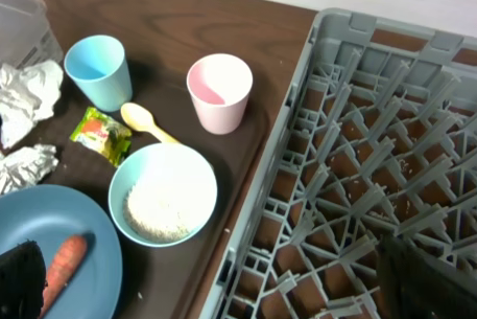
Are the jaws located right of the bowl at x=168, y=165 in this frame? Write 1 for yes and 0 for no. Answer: 1
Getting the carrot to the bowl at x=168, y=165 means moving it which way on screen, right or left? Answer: right
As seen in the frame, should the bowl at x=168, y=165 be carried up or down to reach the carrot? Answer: down
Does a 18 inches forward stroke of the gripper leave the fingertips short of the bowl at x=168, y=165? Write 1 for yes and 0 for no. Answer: 0
